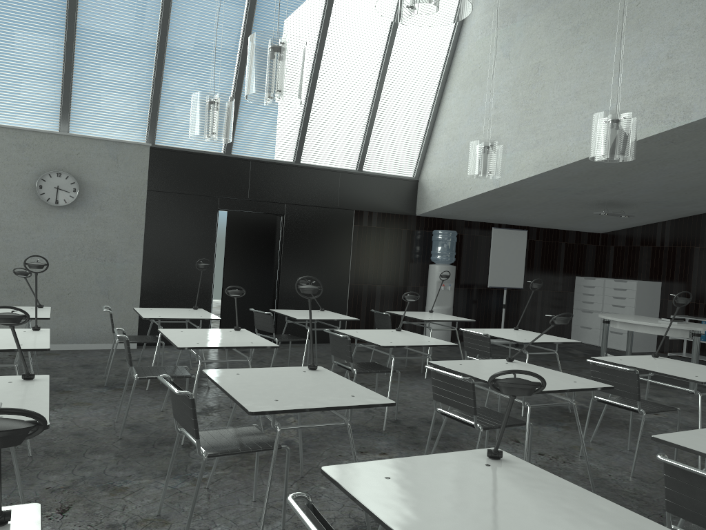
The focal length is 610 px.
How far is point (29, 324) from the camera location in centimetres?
512

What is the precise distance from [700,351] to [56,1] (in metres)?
10.0

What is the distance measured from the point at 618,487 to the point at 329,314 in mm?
3617

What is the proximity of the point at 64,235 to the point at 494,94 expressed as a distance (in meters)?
5.63

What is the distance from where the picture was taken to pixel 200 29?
24.7 ft

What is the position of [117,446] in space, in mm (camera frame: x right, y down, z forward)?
(-1521, 1173, 3949)

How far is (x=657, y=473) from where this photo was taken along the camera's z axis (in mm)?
4058

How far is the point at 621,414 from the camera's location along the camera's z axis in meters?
5.63

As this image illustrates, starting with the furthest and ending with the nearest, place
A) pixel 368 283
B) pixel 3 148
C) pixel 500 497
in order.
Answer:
pixel 368 283, pixel 3 148, pixel 500 497

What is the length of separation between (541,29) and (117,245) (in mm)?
5731

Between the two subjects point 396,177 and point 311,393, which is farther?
point 396,177

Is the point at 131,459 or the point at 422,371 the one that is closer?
the point at 131,459

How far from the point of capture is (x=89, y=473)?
11.4 ft

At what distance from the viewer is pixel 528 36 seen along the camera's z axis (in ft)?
24.7

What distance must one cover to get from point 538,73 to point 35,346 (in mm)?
6148

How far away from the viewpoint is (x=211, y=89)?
25.6 ft

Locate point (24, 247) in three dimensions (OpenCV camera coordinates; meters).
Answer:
(-3.74, -0.20, 6.96)

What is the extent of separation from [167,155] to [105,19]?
169 centimetres

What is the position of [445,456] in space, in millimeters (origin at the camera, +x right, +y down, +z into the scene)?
(316, 657, 2098)

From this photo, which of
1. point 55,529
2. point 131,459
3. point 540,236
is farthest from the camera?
point 540,236

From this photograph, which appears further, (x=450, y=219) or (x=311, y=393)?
(x=450, y=219)

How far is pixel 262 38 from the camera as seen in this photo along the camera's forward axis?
3.65 metres

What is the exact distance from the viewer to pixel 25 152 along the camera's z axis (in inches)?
273
